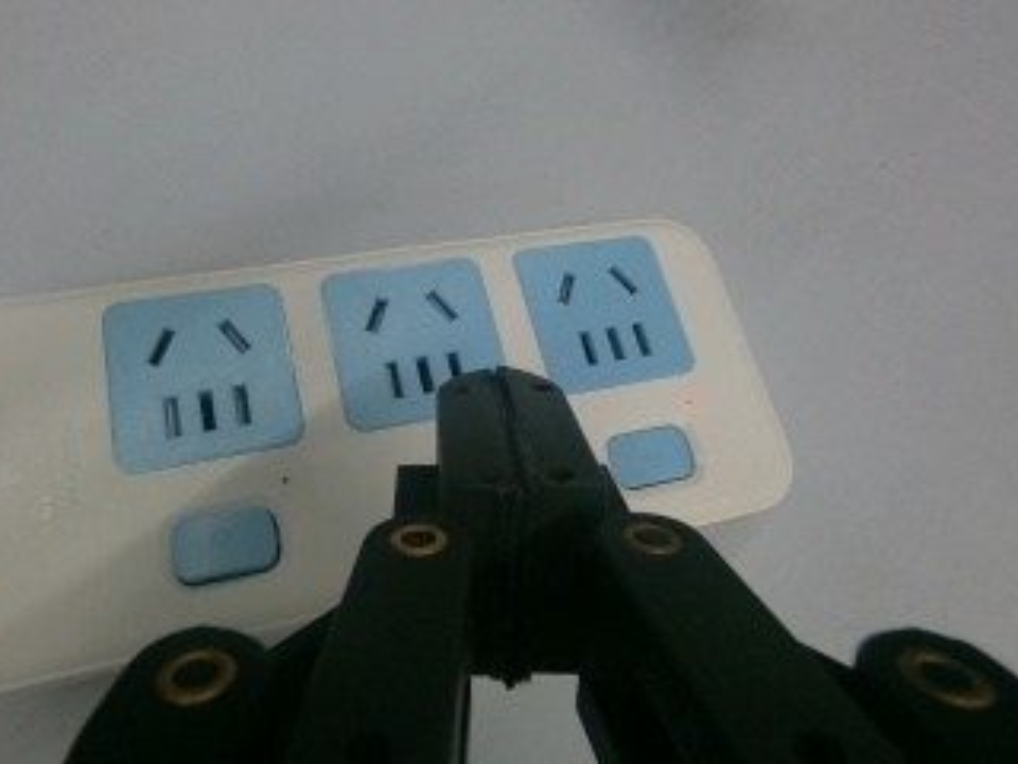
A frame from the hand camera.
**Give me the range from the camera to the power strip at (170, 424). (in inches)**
5.0 in

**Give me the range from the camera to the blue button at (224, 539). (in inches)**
4.8 in

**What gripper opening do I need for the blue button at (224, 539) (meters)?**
0.012 m

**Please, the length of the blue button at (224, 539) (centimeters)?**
1.8 cm

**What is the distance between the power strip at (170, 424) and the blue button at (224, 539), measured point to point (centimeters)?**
2.4 cm

